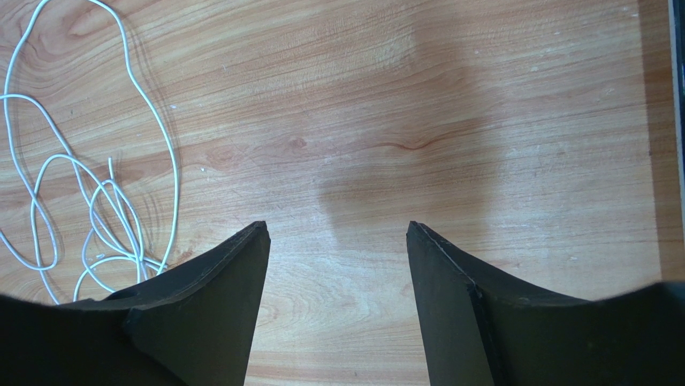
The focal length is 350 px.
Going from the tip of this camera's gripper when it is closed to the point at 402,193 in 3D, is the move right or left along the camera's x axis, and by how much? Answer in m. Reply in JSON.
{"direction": "right", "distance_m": 0.032}

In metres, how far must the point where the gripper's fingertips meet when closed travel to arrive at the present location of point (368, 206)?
0.03

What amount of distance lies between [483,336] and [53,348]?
0.07 m

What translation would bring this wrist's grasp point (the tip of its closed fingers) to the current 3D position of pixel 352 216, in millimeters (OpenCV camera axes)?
(8, -4, 31)

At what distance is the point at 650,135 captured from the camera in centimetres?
13.5

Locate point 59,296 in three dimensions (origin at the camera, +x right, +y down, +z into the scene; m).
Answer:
(-0.219, 0.082, 0.268)

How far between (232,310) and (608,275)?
156 mm

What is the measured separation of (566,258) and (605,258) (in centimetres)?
1.5

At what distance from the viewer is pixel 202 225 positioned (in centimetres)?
21.1

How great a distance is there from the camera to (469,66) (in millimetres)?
150

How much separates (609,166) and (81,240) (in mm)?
321

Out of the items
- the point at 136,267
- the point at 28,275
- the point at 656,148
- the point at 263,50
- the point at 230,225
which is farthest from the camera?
the point at 28,275

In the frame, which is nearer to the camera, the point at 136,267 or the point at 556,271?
the point at 556,271

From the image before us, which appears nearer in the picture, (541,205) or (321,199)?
(541,205)

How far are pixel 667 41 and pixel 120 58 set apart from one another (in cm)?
26.7

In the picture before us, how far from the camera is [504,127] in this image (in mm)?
151

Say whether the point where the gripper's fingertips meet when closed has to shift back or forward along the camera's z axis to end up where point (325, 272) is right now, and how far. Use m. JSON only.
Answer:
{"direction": "forward", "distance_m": 0.042}

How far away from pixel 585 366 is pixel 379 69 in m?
0.14

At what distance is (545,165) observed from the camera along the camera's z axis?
0.15 meters

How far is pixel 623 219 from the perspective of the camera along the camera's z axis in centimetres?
14.3

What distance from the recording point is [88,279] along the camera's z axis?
25.3cm

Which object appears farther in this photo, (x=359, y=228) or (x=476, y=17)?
(x=359, y=228)

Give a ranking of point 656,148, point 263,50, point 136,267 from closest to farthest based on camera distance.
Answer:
point 656,148, point 263,50, point 136,267

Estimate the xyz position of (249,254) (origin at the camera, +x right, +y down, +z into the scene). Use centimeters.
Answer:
(-3.0, 2.2, 11.9)

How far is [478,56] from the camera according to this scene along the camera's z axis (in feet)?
0.49

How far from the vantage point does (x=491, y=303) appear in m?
0.07

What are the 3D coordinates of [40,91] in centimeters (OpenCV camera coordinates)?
(-20.2, -6.8, 23.2)
